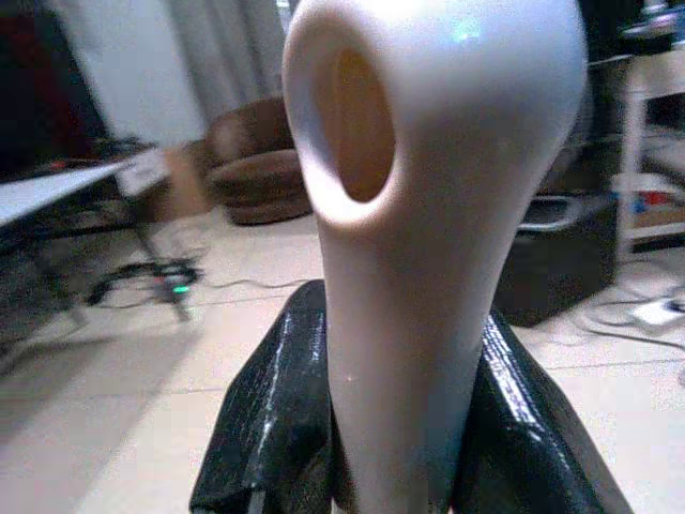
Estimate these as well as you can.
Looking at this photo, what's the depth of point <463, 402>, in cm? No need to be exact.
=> Roughly 6 cm.
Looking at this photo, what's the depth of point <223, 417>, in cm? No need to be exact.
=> Roughly 6 cm.
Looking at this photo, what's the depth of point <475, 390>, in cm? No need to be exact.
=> Roughly 6 cm.
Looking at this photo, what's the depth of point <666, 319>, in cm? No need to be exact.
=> Roughly 108 cm.
